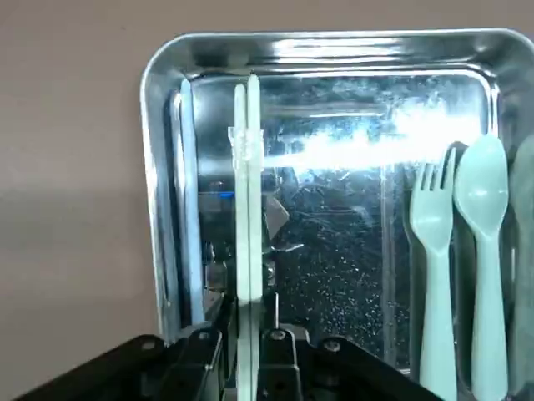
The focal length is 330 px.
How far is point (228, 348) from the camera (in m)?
0.121
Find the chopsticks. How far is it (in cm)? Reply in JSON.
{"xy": [248, 192], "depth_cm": 15.8}
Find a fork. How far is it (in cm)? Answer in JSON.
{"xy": [433, 267], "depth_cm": 18.3}
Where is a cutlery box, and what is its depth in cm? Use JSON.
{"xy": [154, 125], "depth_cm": 16.2}
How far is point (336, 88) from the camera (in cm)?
17.7
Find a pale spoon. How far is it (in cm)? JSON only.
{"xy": [483, 251], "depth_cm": 18.4}
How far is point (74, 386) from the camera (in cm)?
8.5
